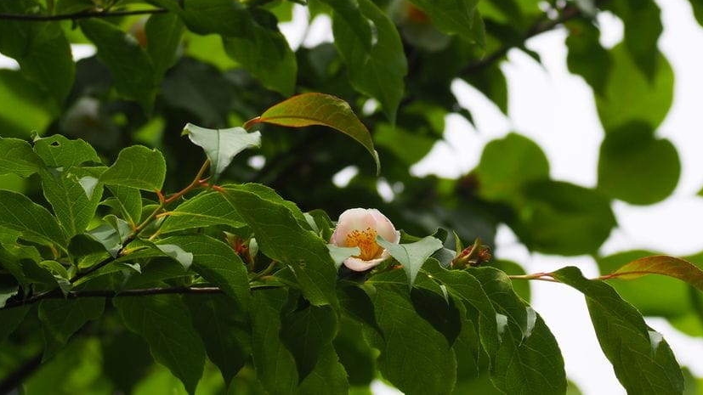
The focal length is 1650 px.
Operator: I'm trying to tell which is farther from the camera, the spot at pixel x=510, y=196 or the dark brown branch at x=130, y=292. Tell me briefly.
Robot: The spot at pixel x=510, y=196 is more distant.
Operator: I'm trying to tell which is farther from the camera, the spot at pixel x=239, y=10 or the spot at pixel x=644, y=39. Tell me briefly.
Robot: The spot at pixel x=644, y=39 is more distant.
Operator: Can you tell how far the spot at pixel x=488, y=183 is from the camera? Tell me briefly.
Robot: Its depth is about 119.3 centimetres.
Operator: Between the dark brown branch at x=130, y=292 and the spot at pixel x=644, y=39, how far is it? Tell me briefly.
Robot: Estimated: 58.5 centimetres.
